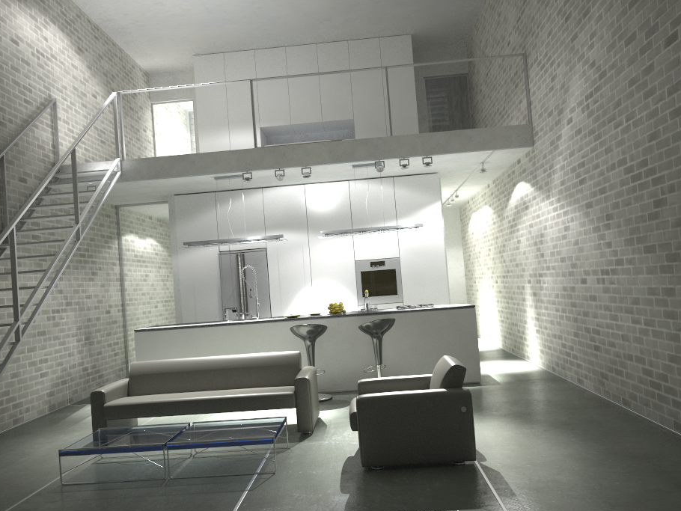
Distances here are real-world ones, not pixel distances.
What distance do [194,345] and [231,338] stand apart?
487 millimetres

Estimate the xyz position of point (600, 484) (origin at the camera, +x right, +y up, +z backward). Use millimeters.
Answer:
(1619, -1427, -4161)

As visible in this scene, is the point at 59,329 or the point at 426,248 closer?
the point at 59,329

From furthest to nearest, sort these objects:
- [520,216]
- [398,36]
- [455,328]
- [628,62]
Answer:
[398,36] → [520,216] → [455,328] → [628,62]

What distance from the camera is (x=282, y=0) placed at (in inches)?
422

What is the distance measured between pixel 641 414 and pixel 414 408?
2440 mm

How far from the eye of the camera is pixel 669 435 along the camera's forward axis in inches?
205

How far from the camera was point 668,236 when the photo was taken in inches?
203

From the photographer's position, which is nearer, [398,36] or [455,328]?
[455,328]

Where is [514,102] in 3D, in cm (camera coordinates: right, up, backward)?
(253, 223, -975)

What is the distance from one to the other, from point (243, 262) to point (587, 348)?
5.30 m

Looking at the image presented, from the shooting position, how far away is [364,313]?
8.45m

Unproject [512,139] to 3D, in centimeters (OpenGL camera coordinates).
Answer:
(227, 153, -886)

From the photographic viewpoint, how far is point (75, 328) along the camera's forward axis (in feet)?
30.6

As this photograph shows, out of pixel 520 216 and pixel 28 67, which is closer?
pixel 28 67

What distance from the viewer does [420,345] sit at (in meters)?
8.40

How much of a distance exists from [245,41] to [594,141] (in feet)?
25.2

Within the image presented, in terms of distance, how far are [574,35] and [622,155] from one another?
173 cm

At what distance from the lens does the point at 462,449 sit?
4.76 meters

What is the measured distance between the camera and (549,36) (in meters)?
7.81

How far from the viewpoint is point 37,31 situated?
29.2 ft

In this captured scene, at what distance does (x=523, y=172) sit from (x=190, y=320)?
5527 mm

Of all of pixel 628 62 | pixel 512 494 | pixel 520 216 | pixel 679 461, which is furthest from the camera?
pixel 520 216
